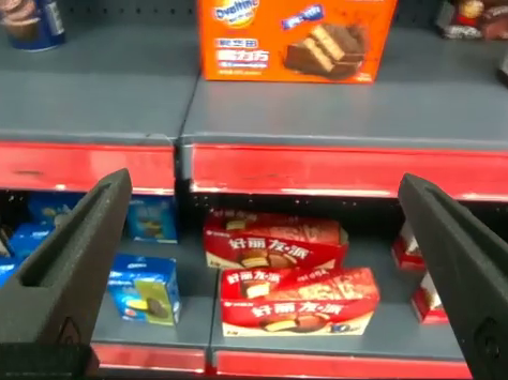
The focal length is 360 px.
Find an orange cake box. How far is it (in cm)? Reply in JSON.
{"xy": [293, 41], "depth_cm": 34.6}
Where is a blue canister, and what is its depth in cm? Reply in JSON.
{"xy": [28, 16], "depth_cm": 40.5}
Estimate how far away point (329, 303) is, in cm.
52.9
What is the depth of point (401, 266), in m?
0.69
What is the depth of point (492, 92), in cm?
36.5
